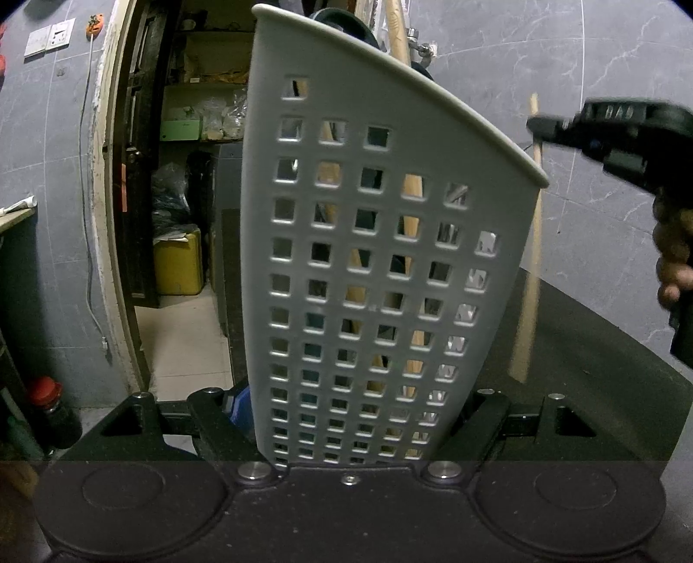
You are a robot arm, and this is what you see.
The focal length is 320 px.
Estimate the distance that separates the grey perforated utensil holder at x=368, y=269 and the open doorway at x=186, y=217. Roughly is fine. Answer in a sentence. From the grey perforated utensil holder at x=368, y=269 to the open doorway at x=186, y=217 it is 1.84 m.
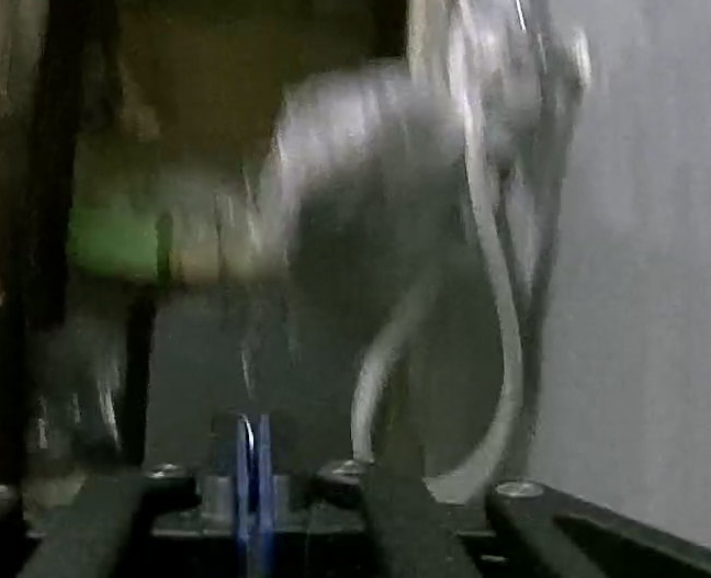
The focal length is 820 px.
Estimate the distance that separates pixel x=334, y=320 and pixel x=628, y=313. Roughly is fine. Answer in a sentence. From pixel x=334, y=320 to pixel x=628, y=313 it is 0.31 m.
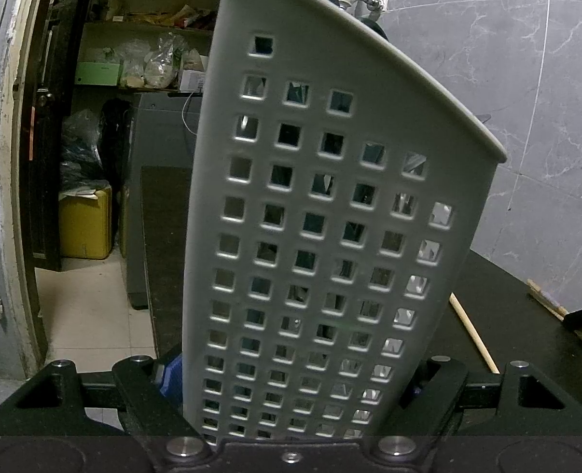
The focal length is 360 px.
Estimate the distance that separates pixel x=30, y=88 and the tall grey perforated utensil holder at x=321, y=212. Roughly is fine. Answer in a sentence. From pixel x=30, y=88 to the tall grey perforated utensil holder at x=321, y=212 it is 1.02 m.
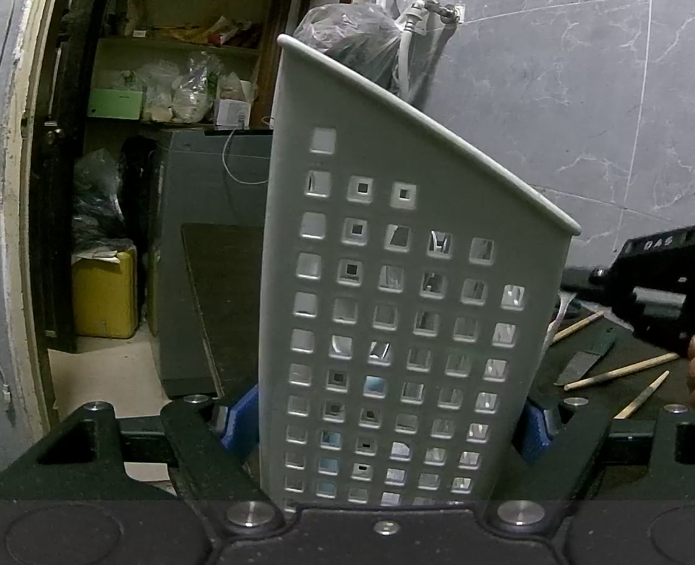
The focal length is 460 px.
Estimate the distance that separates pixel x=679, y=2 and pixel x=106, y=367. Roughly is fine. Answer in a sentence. From pixel x=679, y=2 to pixel x=106, y=367 it is 1.85 m.
